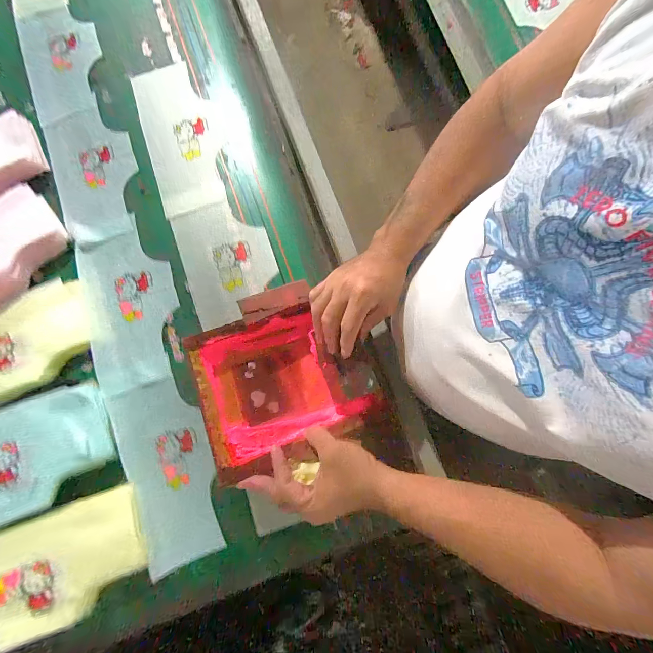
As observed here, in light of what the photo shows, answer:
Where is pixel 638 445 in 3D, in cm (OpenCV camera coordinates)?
(21.1, 8.1, 21.4)

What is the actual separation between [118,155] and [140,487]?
0.60 m

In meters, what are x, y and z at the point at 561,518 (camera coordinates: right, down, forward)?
(0.245, 0.201, 0.330)

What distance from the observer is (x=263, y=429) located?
17.70 inches

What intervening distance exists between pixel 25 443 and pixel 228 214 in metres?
0.47

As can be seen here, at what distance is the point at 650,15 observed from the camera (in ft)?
0.60

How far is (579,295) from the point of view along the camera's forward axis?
23.5 cm

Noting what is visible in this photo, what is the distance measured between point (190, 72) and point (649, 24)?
2.351 feet

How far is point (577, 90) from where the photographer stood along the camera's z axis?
0.710ft

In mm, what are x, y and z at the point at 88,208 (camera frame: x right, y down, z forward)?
(-442, -218, 577)

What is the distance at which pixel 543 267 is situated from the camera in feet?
0.83

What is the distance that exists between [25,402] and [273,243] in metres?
0.46

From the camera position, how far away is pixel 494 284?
29.6 centimetres

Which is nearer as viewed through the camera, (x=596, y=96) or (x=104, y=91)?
(x=596, y=96)

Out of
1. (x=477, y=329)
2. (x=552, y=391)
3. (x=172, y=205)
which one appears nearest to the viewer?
(x=552, y=391)

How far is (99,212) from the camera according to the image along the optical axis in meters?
0.58

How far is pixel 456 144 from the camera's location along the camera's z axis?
38.5cm

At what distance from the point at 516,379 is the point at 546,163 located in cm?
18.0

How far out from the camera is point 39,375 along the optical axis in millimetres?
494

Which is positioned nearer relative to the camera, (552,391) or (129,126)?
(552,391)

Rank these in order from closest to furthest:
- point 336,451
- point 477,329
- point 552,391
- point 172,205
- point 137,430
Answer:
1. point 552,391
2. point 477,329
3. point 336,451
4. point 137,430
5. point 172,205

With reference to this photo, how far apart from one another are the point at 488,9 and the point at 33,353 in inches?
44.49

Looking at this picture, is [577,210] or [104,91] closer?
[577,210]
